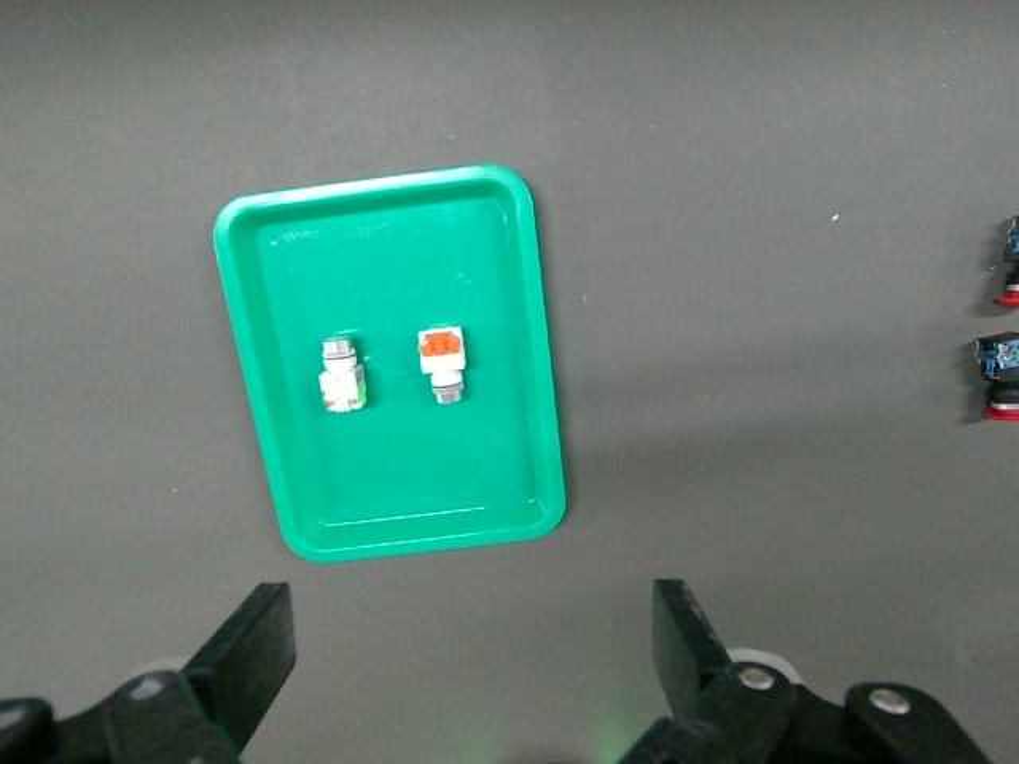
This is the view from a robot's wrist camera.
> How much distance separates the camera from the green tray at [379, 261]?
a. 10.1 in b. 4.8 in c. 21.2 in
c
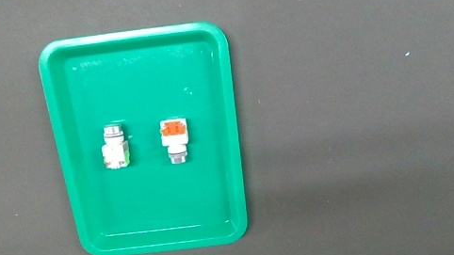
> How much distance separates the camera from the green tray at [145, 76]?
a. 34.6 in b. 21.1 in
b
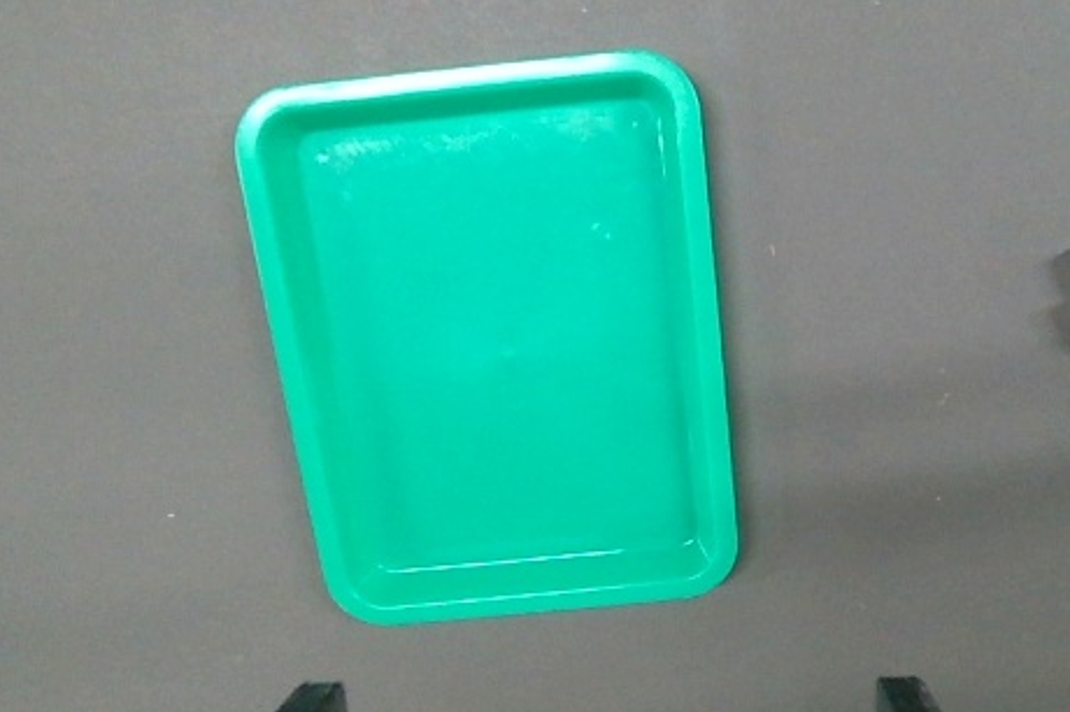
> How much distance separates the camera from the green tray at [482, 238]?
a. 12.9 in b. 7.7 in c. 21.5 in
c
